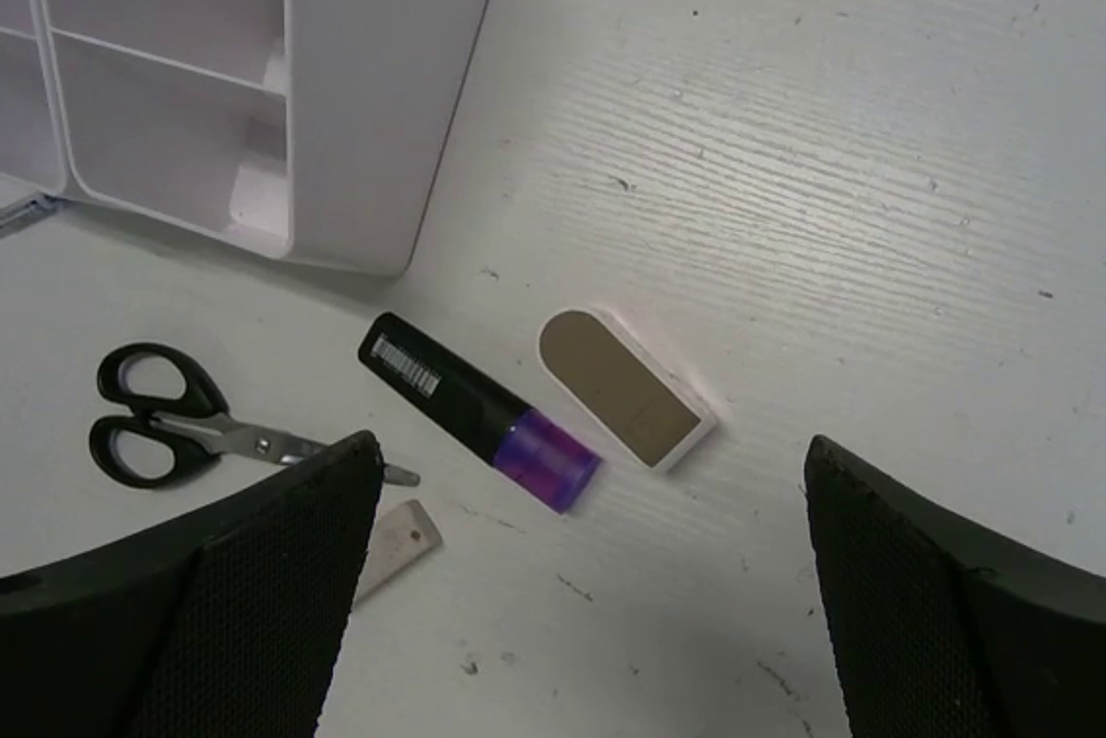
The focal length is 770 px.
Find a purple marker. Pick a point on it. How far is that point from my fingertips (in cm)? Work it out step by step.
Where the fingertips would meet: pixel (591, 452), depth ≈ 14.9 cm
Purple marker: pixel (474, 409), depth ≈ 28.6 cm
Forward = object depth − fingertip depth = 28.6 − 14.9 = 13.7 cm
Right of the fingertips ≈ -5.0 cm
Down from the fingertips ≈ -0.1 cm
Distance = √(forward² + right² + down²) = √(13.7² + (-5.0)² + (-0.1)²) = 14.6 cm
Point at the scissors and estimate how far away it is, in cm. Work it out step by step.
Location: (191, 423)
Edge pixels: (157, 487), (221, 391)
Size in pixels = √((221 − 157)² + (487 − 391)²) = 115 px
Actual size ≈ 5.2 cm
Depth = focal length × actual size ÷ size in pixels = 770 × 5.2 ÷ 115 = 34.8 cm
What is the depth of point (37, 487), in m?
0.357
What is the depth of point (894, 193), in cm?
26.2
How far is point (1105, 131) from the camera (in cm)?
24.6
